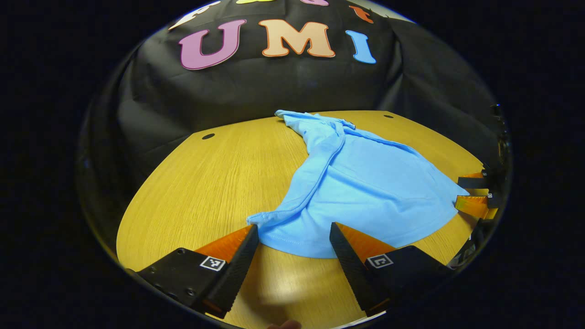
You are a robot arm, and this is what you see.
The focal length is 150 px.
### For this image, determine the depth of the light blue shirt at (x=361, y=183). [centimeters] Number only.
19.4

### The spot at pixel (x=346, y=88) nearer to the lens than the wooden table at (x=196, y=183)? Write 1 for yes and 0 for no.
0

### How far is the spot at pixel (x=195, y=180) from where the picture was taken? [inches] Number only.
9.7

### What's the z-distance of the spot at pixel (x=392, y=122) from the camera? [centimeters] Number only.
48.2

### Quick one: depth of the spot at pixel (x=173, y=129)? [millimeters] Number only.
502

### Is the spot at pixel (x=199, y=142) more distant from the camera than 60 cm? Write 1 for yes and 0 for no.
0

